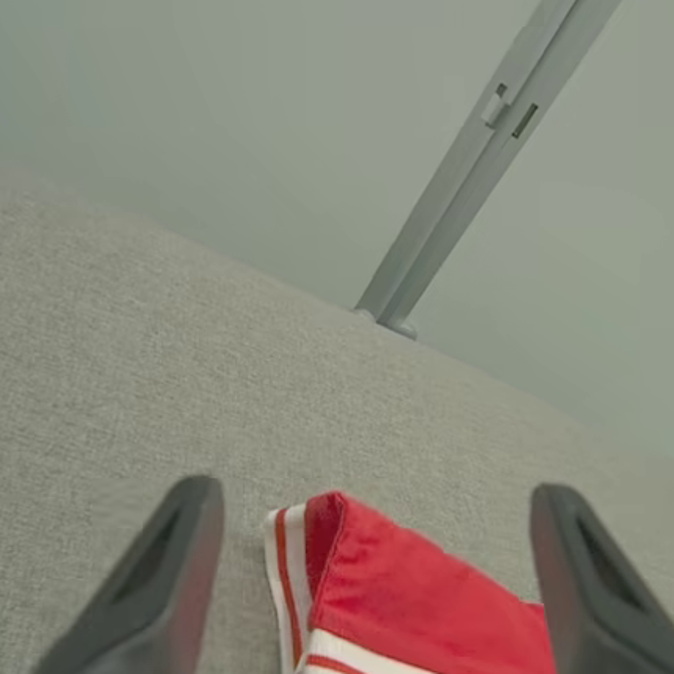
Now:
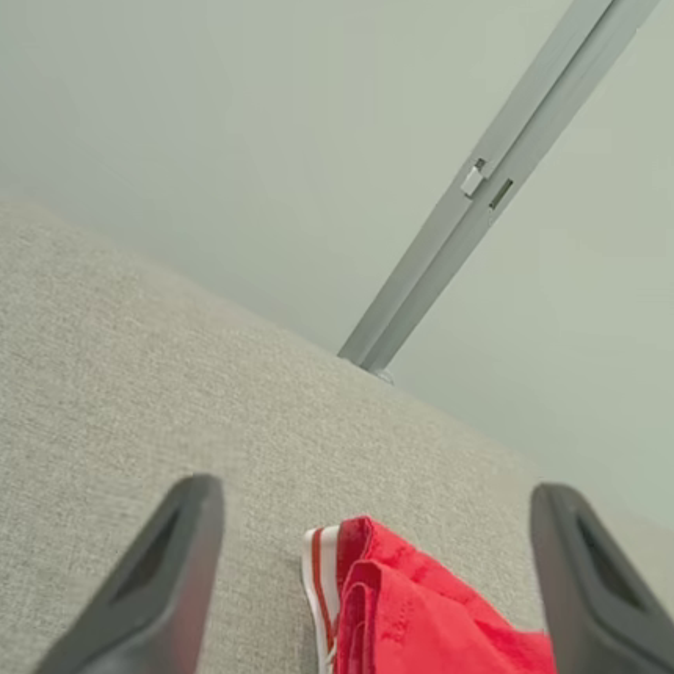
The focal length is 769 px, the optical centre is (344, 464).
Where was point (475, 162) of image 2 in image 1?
[496, 88]
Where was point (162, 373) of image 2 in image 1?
[167, 358]
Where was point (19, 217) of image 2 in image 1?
[1, 188]
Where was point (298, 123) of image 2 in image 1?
[301, 55]
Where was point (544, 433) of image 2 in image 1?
[576, 375]
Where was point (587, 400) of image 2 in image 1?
[621, 338]
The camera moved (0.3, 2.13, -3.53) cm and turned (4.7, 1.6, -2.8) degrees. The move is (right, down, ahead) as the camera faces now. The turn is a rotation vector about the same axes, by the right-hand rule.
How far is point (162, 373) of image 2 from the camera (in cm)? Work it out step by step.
Same point in image 1: (167, 358)
Lens distortion: small
Corrected for the turn = (167, 358) rotated by (-4.7, -1.6, 2.8) degrees = (150, 412)
Disparity in y = 412 − 373 = 39 px
Pixels from centre = 412 − 464 = -52 px
Depth = (focal length × move down − pixels from centre × move ahead) / disparity = (769 × 2.13 − (-52) × (-3.53)) / 39 = (1637.97 − 183.56) / 39 = 1454.41 / 39 = 37.3 cm
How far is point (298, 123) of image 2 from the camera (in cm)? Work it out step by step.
Same point in image 1: (301, 55)
Lens distortion: small
Corrected for the turn = (301, 55) rotated by (-4.7, -1.6, 2.8) degrees = (299, 130)
Disparity in y = 130 − 123 = 7 px, too small to triangulate
Depth by eye ≈ 72.3 cm
